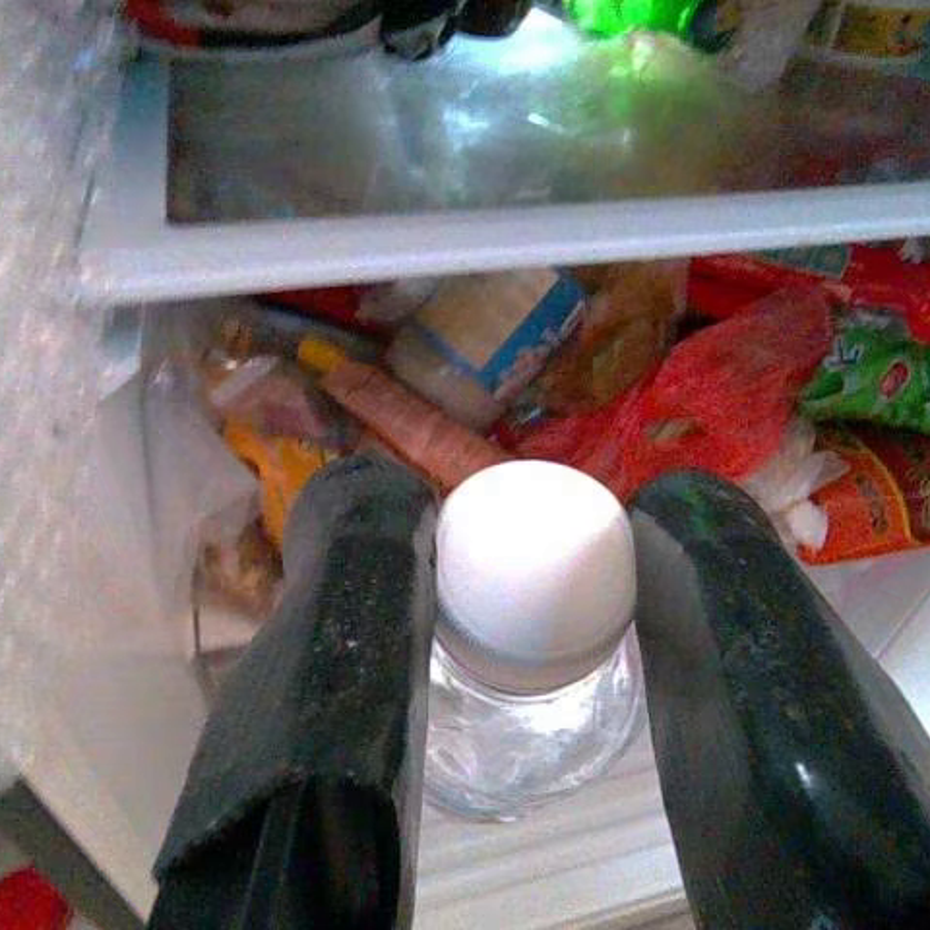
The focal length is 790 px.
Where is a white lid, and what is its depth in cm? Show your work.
Position in the image: (535, 576)
Opposite edges: (535, 462), (535, 690)
Size in pixels = 690 - 462 = 228 px
Actual size ≈ 2.8 cm
Depth = focal length · actual size / size in pixels = 790 · 2.8 / 228 = 9.7 cm
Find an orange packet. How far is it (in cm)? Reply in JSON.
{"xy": [915, 493], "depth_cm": 48.8}
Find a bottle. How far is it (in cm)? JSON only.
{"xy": [535, 663], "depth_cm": 9.0}
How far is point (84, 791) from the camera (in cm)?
25.2
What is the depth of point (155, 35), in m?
0.41
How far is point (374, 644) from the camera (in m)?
0.06
